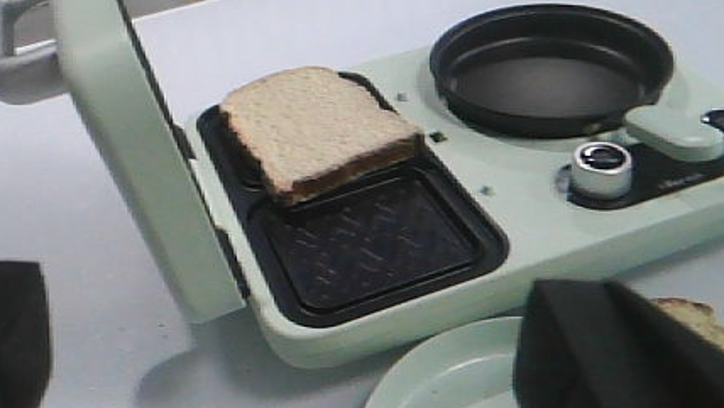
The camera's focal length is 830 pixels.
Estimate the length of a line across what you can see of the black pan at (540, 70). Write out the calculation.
True span ~ 16.0 cm
Edge pixels: (432, 71), (672, 71)
Span in the image = 672 - 432 = 240 px
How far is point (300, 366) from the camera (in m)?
0.45
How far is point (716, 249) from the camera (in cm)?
52.5
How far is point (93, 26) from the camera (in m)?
0.35
